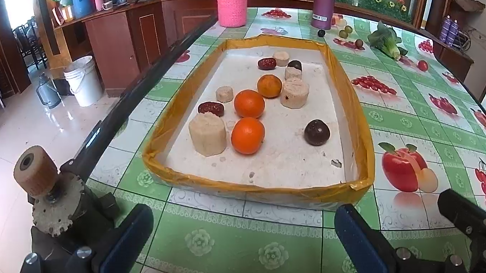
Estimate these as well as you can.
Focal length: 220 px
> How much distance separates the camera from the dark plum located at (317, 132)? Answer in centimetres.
It's 21.3 centimetres away.
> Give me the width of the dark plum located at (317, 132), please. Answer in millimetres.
Around 27 millimetres, I'd say.
